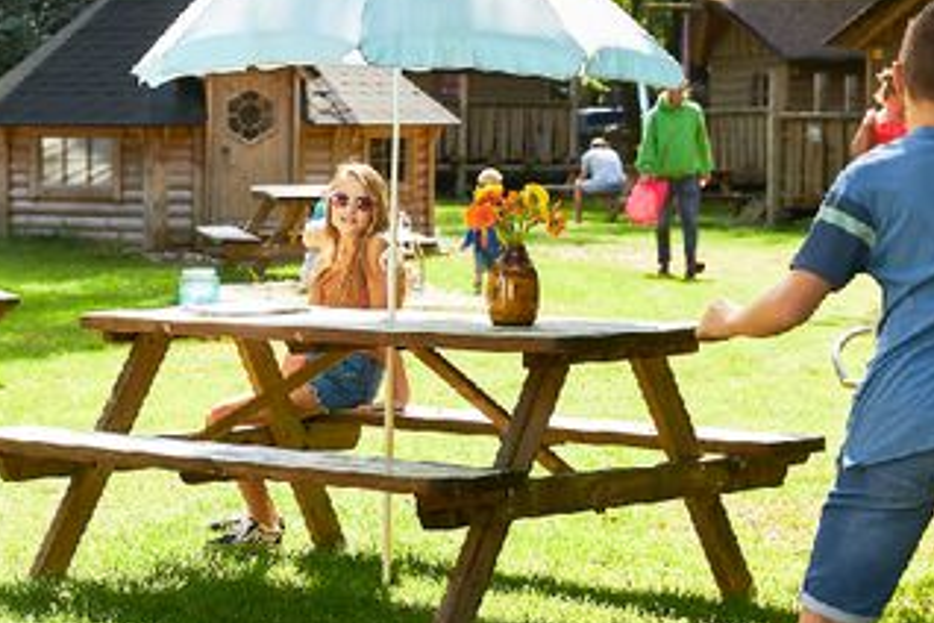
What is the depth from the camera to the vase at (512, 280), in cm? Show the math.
Opposite edges: (512, 243), (512, 327)
Real size across the view ≈ 27.5 cm
Apparent size = 327 − 243 = 84 px
Focal length ≈ 2480 px
Depth = focal length × real size / apparent size = 2480 × 27.5 / 84 = 811.9 cm
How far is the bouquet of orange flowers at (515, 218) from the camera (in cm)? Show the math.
Opposite edges: (465, 221), (562, 210)
Real size across the view ≈ 33.1 cm
Apparent size = √((562 − 465)² + (221 − 210)²) = 98 px
Depth = focal length × real size / apparent size = 2480 × 33.1 / 98 = 837.6 cm
